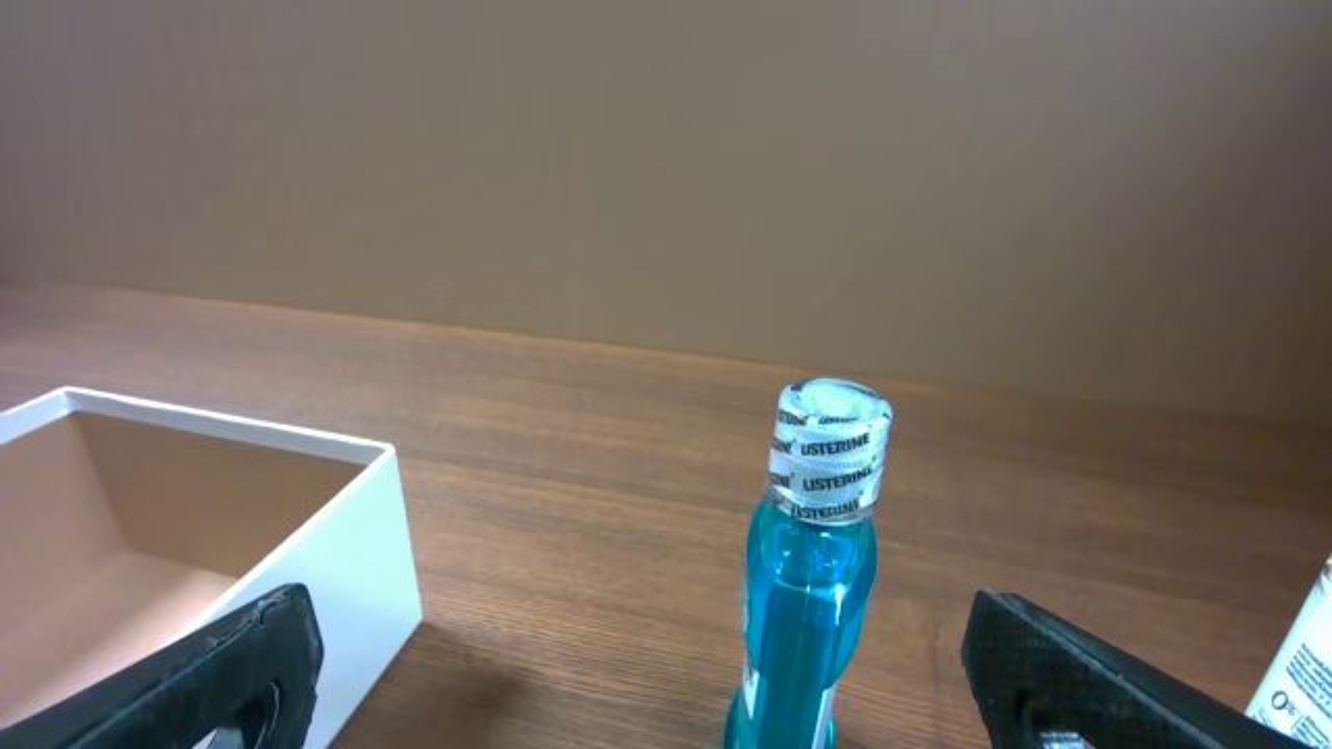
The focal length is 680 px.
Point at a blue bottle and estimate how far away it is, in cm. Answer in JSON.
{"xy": [812, 554], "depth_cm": 18.0}
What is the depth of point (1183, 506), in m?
0.440
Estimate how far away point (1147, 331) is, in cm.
53.7
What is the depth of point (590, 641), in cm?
32.7
